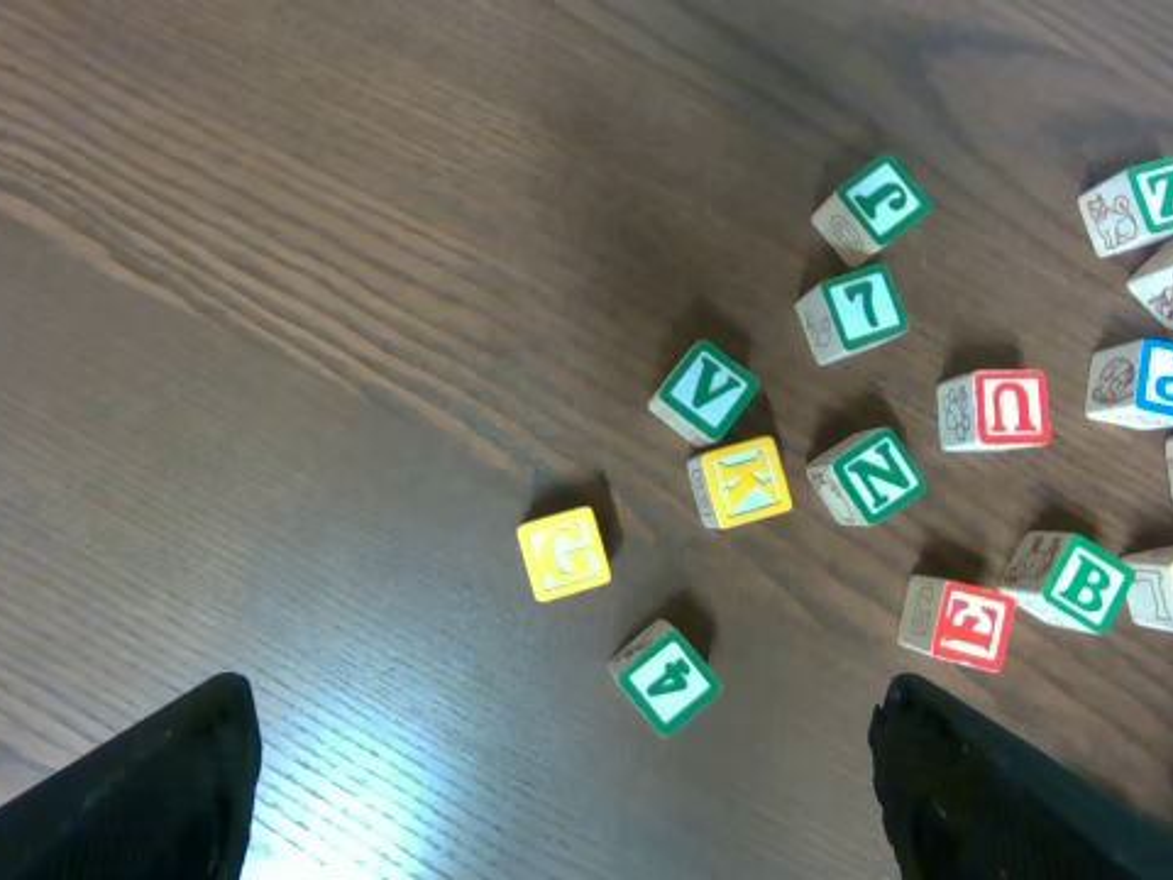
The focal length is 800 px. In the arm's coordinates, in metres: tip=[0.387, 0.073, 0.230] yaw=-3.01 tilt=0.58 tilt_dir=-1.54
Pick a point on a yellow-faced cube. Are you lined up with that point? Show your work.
Yellow-faced cube: at (563, 553)
Going straight down, the gripper lands at: (521, 589)
Gap right in the image ≈ 0.015 m
Gap up in the image ≈ 0.015 m
Image right, in the arm's axes = (cos(yaw), sin(yaw)) = (cos(-3.01), sin(-3.01)) = (-0.991, -0.131)
Image up, in the arm's axes = (-sin(yaw), cos(yaw)) = (0.131, -0.991)
Move = gap right × image right + gap up × image up = 0.015 × (-0.991, -0.131) + 0.015 × (0.131, -0.991) = (-0.013, -0.017) m
Goal = tip + move = (0.387, 0.073) + (-0.013, -0.017) = (0.374, 0.056) m
Distance to move = √((-0.013)² + (-0.017)²) = 0.021 m
Lined up (within 0.02 m)? 0.021 ≥ 0.02, so no
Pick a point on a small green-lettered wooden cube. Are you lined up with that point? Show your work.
Small green-lettered wooden cube: at (661, 671)
Going straight down, the gripper lands at: (521, 589)
Gap right in the image ≈ 0.052 m
Gap up in the image ≈ -0.028 m
Image right, in the arm's axes = (cos(yaw), sin(yaw)) = (cos(-3.01), sin(-3.01)) = (-0.991, -0.131)
Image up, in the arm's axes = (-sin(yaw), cos(yaw)) = (0.131, -0.991)
Move = gap right × image right + gap up × image up = 0.052 × (-0.991, -0.131) + (-0.028) × (0.131, -0.991) = (-0.055, 0.021) m
Goal = tip + move = (0.387, 0.073) + (-0.055, 0.021) = (0.332, 0.094) m
Distance to move = √((-0.055)² + 0.021²) = 0.059 m
Lined up (within 0.02 m)? 0.059 ≥ 0.02, so no
